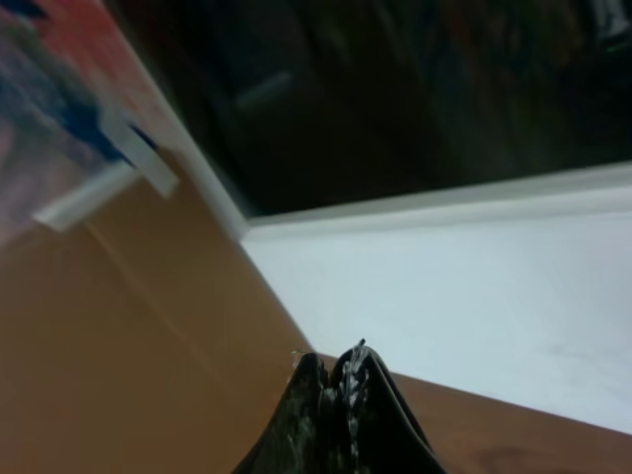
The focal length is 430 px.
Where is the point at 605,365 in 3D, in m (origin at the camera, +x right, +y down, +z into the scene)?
(0.350, 0.156, 0.503)

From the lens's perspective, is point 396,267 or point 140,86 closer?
point 396,267

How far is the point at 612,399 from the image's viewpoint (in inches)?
20.83

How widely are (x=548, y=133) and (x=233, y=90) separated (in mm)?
1596

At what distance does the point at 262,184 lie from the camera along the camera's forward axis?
1031mm

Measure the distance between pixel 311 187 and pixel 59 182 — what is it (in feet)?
1.849

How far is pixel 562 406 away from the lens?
0.598 metres

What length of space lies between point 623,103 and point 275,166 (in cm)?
156.4

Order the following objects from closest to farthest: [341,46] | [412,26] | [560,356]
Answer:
1. [560,356]
2. [341,46]
3. [412,26]

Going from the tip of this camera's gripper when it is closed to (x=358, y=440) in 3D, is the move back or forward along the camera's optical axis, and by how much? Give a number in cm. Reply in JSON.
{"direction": "back", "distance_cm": 3.4}

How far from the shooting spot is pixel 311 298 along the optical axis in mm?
916

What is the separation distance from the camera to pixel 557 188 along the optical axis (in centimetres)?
43.5

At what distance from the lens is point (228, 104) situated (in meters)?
0.992

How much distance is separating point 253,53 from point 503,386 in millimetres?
902

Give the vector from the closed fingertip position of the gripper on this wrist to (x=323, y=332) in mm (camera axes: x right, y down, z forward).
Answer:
(15, 184, 887)

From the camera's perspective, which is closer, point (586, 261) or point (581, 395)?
point (586, 261)

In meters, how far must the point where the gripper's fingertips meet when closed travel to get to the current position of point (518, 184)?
0.460

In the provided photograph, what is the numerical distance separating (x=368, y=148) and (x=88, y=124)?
731 millimetres

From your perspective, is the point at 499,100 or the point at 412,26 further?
the point at 499,100

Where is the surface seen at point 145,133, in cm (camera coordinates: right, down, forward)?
(-34.7, -21.1, 87.8)

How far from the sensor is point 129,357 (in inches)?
32.65

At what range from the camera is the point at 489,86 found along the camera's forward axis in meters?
1.669

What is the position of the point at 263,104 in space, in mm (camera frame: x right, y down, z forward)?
(-127, -325, 1051)

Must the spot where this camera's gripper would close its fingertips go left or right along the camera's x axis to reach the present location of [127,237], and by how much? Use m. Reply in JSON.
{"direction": "left", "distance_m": 0.370}

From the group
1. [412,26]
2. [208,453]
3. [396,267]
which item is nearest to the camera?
[396,267]

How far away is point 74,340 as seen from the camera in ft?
2.550

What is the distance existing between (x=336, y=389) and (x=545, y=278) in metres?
0.487
